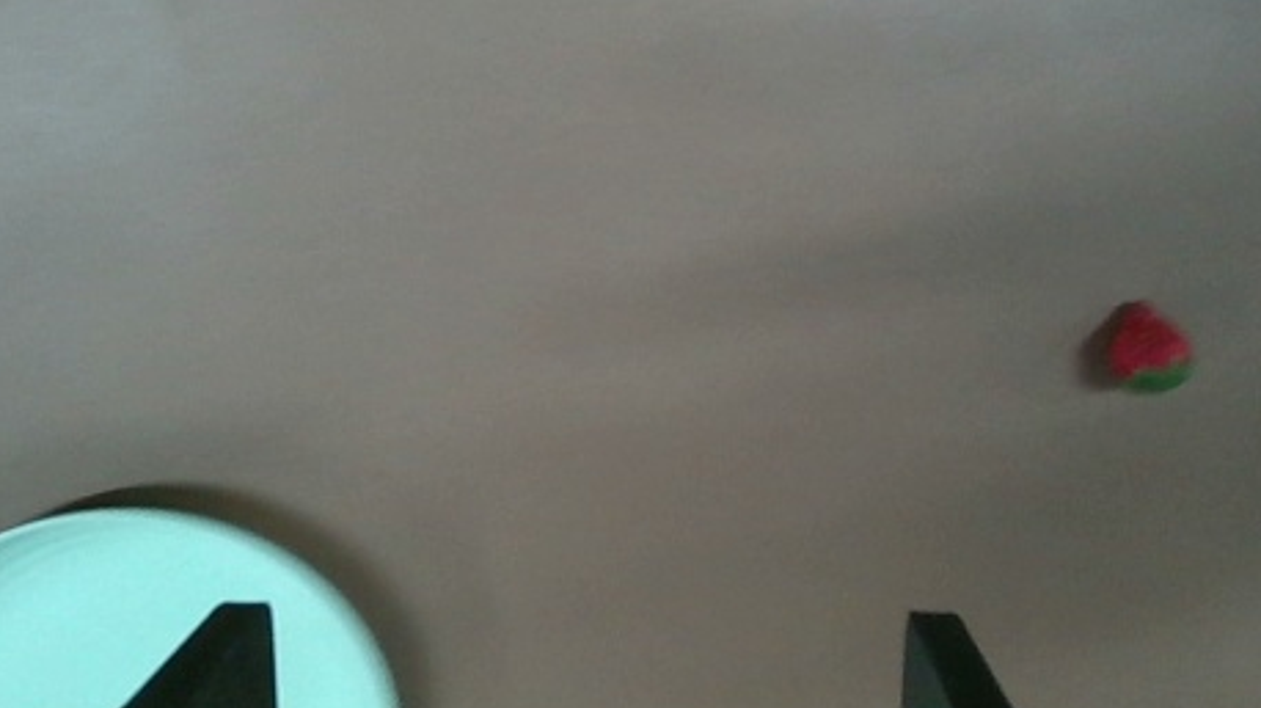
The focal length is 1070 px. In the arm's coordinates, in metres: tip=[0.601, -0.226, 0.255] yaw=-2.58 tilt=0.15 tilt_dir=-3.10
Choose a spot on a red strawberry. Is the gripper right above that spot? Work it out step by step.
Red strawberry: at (1149, 351)
Going straight down, the gripper lands at: (544, 323)
Error right in the picture ~ 0.242 m
Error up in the picture ~ -0.019 m
Picture right, in the arm's axes = (cos(yaw), sin(yaw)) = (cos(-2.58), sin(-2.58)) = (-0.846, -0.533)
Picture up, in the arm's axes = (-sin(yaw), cos(yaw)) = (0.533, -0.846)
Move = error right * picture right + error up * picture up = 0.242 * (-0.846, -0.533) + (-0.019) * (0.533, -0.846) = (-0.215, -0.113) m
Target = tip + move = (0.601, -0.226) + (-0.215, -0.113) = (0.386, -0.339) m
Length of the move = sqrt((-0.215)**2 + (-0.113)**2) = 0.243 m
Lined up (within 0.02 m)? 0.243 >= 0.02, so no
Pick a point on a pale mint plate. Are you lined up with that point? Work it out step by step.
Pale mint plate: at (39, 626)
Going straight down, the gripper lands at: (544, 323)
Error right in the picture ~ -0.199 m
Error up in the picture ~ -0.110 m
Picture right, in the arm's axes = (cos(yaw), sin(yaw)) = (cos(-2.58), sin(-2.58)) = (-0.846, -0.533)
Picture up, in the arm's axes = (-sin(yaw), cos(yaw)) = (0.533, -0.846)
Move = error right * picture right + error up * picture up = -0.199 * (-0.846, -0.533) + (-0.110) * (0.533, -0.846) = (0.110, 0.199) m
Target = tip + move = (0.601, -0.226) + (0.110, 0.199) = (0.711, -0.027) m
Length of the move = sqrt(0.110**2 + 0.199**2) = 0.227 m
Lined up (within 0.02 m)? 0.227 >= 0.02, so no
